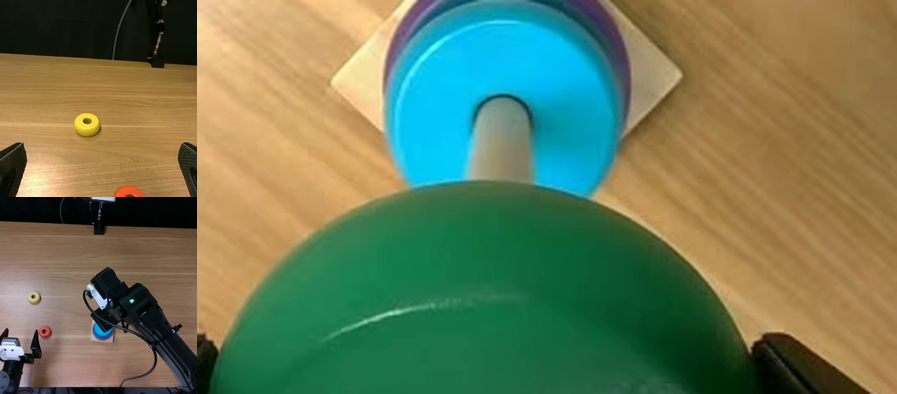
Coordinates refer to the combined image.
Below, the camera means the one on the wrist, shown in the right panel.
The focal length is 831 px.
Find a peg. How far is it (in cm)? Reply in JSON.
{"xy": [500, 143], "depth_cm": 17.9}
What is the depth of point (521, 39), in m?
0.211
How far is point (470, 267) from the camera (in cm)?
7.5
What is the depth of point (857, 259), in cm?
30.5
